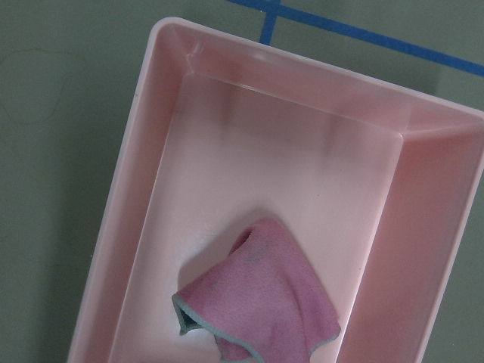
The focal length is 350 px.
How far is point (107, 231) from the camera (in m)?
0.236
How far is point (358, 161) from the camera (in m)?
0.341
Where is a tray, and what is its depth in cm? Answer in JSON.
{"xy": [246, 130], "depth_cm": 33.2}
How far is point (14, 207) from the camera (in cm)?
32.9
